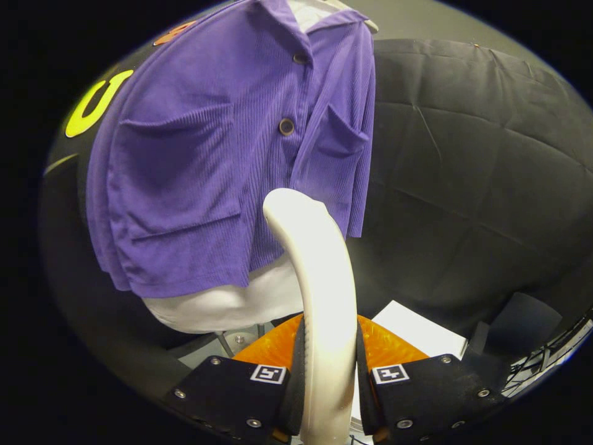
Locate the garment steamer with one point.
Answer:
[315, 259]

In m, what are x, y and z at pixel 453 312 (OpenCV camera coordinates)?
(0.467, 0.318, 0.419)

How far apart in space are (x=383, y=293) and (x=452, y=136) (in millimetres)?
624

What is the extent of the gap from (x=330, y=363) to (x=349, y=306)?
1.56 inches

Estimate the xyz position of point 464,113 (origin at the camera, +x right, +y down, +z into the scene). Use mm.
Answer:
(453, -376, 340)

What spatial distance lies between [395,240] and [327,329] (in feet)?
1.812

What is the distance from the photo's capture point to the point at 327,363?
0.080 metres

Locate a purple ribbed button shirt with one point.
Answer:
(207, 166)

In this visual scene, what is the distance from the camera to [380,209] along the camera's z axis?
59.2cm

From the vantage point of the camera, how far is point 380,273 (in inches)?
24.06

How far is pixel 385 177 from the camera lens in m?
0.568

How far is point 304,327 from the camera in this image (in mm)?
106

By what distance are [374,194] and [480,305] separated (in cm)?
53.4

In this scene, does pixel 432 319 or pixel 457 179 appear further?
pixel 432 319

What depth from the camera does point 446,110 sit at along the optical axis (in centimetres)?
38.4

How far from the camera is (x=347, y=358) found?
0.082 metres

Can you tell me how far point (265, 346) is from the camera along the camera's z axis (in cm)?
8.7

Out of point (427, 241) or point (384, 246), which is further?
point (384, 246)

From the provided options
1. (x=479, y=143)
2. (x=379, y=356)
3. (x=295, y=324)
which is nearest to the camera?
(x=379, y=356)

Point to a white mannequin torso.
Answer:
[226, 306]
